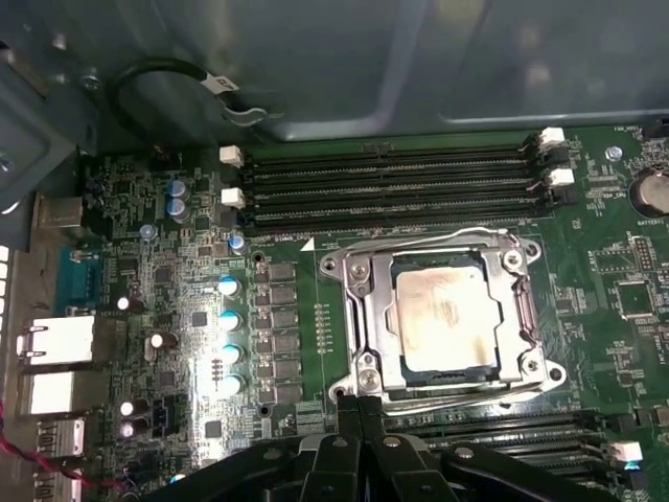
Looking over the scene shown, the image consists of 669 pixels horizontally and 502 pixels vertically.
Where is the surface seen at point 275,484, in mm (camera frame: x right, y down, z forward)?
(-14, 58, 104)

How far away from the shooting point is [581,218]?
7.78 inches

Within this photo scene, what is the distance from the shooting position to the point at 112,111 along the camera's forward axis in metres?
0.157

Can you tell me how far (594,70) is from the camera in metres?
0.170

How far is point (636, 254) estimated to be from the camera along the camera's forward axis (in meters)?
0.194

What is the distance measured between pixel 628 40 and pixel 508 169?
0.214 feet

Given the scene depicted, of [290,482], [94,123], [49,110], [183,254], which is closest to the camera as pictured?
[290,482]

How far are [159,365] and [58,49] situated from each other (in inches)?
4.83

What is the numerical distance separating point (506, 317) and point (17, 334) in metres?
0.191

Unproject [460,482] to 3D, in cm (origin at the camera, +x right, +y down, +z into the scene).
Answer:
(3.3, 5.8, 10.5)

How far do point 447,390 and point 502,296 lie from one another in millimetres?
47

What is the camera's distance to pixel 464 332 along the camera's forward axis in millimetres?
176

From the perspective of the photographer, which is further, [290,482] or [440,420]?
[440,420]

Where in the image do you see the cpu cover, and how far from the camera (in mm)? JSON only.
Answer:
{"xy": [523, 314], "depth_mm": 180}

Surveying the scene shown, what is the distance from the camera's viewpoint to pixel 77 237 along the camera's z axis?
0.586 feet

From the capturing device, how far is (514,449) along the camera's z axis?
17.0cm

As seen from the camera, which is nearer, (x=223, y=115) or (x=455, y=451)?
(x=455, y=451)

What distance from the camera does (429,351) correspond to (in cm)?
17.3
